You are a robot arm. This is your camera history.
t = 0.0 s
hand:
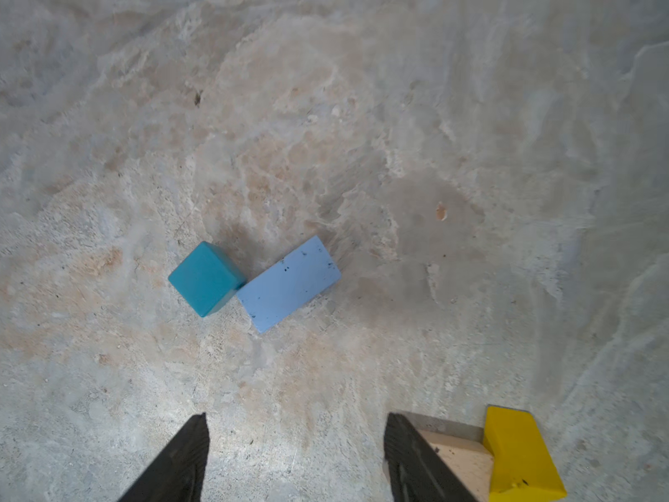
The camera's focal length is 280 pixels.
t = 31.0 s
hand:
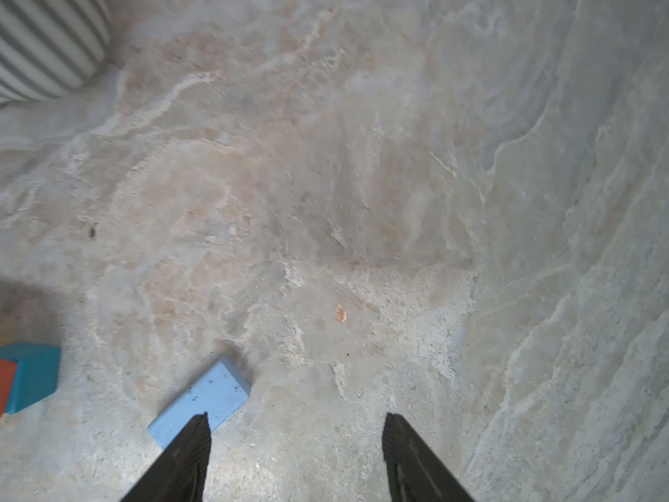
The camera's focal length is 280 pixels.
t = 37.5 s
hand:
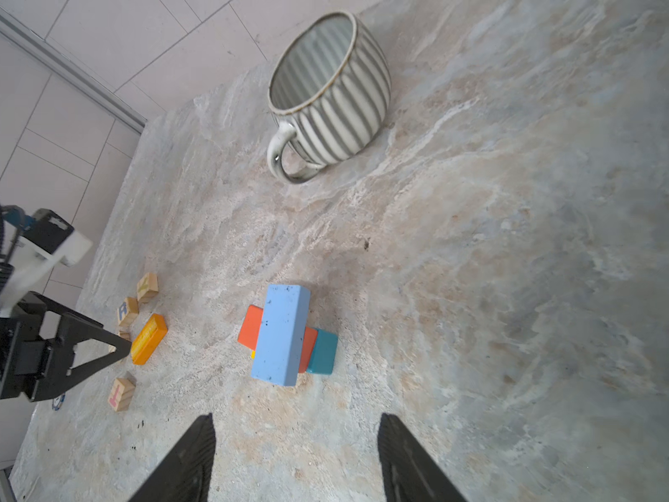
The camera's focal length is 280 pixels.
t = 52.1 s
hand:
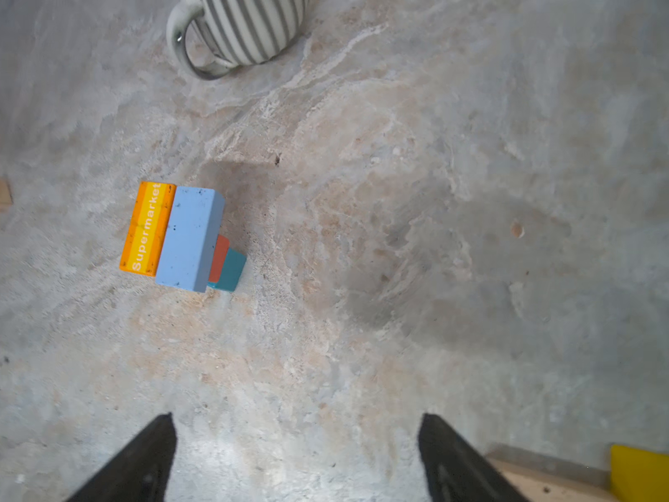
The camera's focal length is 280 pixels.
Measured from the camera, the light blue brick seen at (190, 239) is 16.3 centimeters away.
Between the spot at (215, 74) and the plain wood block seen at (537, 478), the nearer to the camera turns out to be the plain wood block seen at (537, 478).
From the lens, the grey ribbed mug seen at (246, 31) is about 20.9 centimeters away.
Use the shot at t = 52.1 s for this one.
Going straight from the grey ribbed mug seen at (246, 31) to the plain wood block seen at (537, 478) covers 32.1 centimeters.
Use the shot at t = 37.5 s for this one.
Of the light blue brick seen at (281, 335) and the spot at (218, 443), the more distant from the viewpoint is the spot at (218, 443).
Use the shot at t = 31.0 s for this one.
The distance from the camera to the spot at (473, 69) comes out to 23.7 centimeters.
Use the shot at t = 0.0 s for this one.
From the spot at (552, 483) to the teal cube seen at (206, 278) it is 22.1 centimeters.
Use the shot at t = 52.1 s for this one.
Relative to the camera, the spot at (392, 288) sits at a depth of 20.4 centimeters.
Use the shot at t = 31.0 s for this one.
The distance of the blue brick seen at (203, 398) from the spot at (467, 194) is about 22.7 centimeters.
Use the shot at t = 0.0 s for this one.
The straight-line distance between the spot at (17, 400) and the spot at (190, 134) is 20.3 centimeters.
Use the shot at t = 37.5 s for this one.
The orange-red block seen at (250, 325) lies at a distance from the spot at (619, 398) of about 21.0 centimeters.
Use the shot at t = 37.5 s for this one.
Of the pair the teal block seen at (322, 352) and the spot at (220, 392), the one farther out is the spot at (220, 392).
